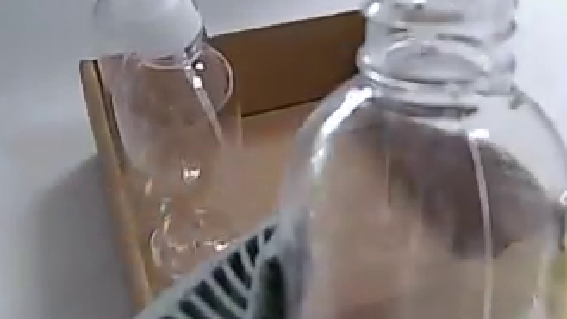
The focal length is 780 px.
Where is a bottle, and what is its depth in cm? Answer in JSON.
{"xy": [173, 85], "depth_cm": 26.1}
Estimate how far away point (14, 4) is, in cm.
47.0
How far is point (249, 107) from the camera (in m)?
0.384
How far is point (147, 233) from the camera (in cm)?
31.1
